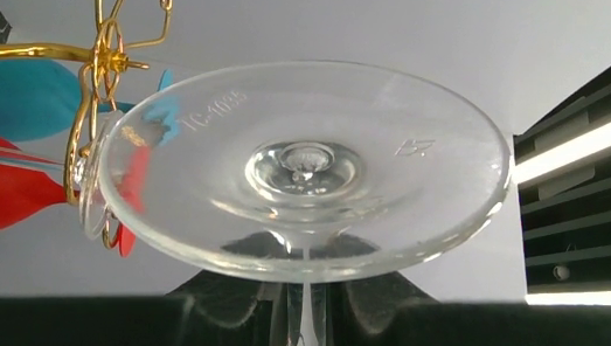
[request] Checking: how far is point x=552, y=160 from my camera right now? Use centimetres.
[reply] 288.1 centimetres.
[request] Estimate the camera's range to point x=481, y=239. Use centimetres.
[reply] 90.1 centimetres from the camera.
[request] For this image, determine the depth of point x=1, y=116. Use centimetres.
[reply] Estimated at 38.4 centimetres.
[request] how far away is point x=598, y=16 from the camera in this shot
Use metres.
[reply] I'd say 0.671 metres.
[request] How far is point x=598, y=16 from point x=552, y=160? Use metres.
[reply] I get 2.439 metres.
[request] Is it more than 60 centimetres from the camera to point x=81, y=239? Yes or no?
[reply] yes
